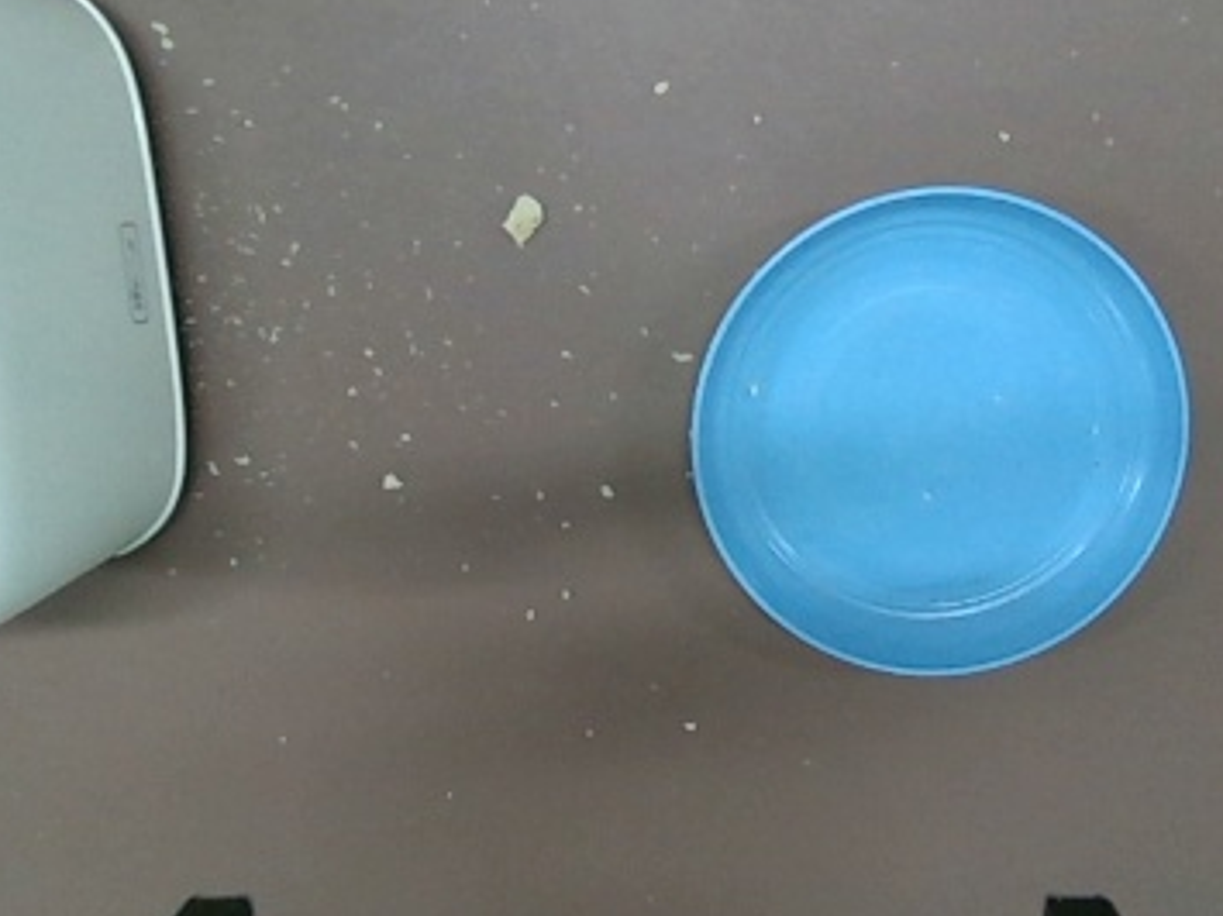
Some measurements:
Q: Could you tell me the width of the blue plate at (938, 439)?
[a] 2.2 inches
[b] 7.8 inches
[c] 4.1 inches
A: [b]
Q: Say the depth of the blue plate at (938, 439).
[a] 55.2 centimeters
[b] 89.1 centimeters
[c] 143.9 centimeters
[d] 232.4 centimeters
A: [a]
